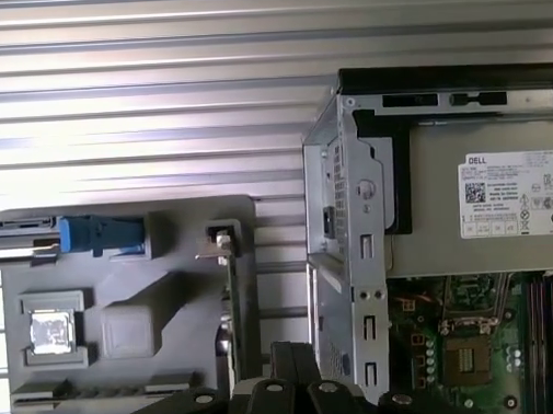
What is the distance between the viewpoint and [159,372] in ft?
1.168

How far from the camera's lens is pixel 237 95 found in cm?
37.0

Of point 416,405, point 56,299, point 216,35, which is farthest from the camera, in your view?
point 216,35

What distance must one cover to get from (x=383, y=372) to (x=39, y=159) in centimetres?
32.3

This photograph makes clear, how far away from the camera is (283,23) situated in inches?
14.63

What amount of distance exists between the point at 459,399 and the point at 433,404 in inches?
11.97

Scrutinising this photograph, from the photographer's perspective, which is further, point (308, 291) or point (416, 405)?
point (308, 291)

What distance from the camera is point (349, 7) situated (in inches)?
14.70

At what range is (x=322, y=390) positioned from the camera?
0.372ft

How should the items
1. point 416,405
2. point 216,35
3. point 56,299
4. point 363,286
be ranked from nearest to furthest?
point 416,405 → point 363,286 → point 56,299 → point 216,35

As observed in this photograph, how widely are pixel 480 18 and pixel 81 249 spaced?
0.365 meters

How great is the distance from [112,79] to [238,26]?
116 mm

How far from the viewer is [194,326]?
357mm

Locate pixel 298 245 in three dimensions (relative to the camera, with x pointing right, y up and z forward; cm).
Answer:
(1.9, -3.3, 37.0)

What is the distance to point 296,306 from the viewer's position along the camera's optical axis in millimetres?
369

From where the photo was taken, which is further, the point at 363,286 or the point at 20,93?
the point at 20,93

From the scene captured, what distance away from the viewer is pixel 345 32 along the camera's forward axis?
0.373 meters

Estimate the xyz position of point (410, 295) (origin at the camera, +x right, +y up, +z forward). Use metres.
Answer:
(0.109, -0.072, 0.356)

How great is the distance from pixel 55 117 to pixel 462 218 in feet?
1.075

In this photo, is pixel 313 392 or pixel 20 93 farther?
pixel 20 93

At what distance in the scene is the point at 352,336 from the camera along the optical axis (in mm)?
203

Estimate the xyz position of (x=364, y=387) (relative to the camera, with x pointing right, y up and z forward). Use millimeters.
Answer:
(41, -84, 199)

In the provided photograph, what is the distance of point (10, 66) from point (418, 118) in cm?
34.2
